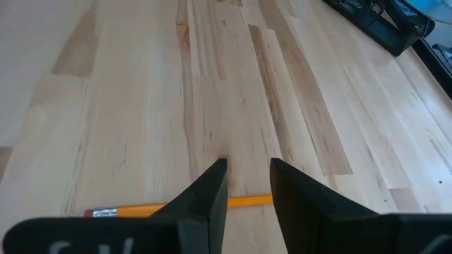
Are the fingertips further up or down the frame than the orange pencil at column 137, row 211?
The fingertips are further up in the frame.
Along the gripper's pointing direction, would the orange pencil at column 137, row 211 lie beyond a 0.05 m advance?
nope
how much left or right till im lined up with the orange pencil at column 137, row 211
It comes to 0.078 m left.
